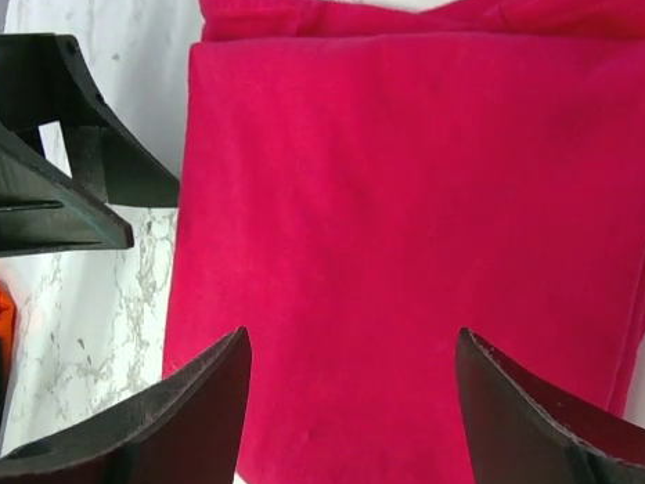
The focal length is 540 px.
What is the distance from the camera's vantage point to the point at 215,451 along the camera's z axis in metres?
0.11

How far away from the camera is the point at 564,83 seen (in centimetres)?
15.8

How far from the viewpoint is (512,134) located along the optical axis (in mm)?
170

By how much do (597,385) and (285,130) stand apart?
15.8 cm

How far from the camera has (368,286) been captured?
21.4 cm

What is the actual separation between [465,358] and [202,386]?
0.220ft

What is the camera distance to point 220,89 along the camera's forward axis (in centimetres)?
26.9

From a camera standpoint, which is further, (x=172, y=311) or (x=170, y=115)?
(x=170, y=115)

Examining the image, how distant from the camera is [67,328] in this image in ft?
1.55

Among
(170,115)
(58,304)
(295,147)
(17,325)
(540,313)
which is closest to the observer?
(540,313)

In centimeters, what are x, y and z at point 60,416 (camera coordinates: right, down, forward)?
(-22.8, 15.3, 47.7)

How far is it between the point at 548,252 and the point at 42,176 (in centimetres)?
23.0

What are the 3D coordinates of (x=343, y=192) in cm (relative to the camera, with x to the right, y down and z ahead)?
(0.9, -2.0, 22.0)

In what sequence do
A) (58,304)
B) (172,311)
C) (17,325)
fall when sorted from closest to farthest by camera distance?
(172,311) → (58,304) → (17,325)

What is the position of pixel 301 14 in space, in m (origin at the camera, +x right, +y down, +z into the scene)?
(-0.010, -0.106, 0.259)

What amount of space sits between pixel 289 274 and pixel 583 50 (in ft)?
0.46

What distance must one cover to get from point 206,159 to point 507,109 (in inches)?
6.26

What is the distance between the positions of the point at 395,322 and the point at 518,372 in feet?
0.33

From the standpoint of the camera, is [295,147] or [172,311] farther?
[172,311]

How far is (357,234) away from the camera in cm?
21.7

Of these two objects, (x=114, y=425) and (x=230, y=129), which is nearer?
(x=114, y=425)

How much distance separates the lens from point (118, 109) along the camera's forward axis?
42.4 cm

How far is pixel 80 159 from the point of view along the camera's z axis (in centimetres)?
34.6
